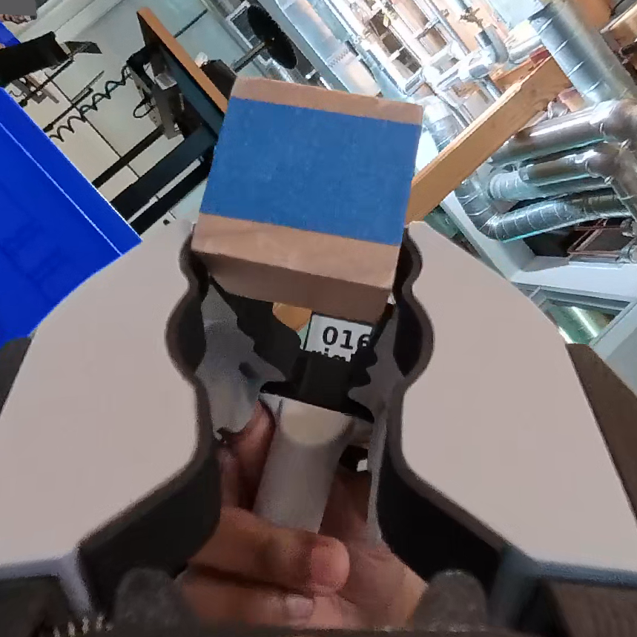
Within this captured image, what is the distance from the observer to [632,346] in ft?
10.46

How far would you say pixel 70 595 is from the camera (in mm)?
65

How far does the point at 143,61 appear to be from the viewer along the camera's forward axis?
183.2cm

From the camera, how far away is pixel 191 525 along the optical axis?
75mm

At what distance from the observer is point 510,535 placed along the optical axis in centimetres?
6.8

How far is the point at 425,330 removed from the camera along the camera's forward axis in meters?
0.10

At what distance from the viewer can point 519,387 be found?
0.281 feet

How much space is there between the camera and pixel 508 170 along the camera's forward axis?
4049 millimetres
